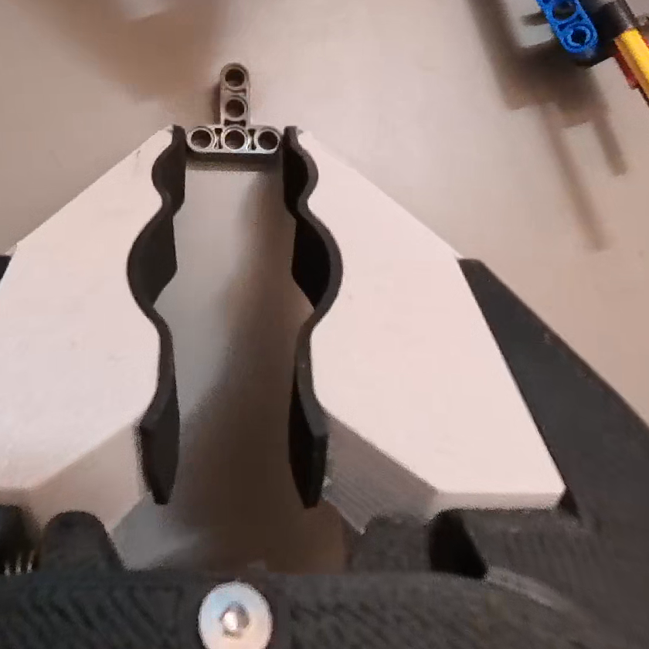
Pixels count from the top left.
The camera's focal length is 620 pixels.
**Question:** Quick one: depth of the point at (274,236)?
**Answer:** The range from the camera to the point at (274,236) is 0.152 m.

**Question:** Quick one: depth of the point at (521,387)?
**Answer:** The range from the camera to the point at (521,387) is 0.081 m.

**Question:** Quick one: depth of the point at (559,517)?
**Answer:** The range from the camera to the point at (559,517) is 0.071 m.

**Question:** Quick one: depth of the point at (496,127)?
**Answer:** The range from the camera to the point at (496,127) is 0.165 m.

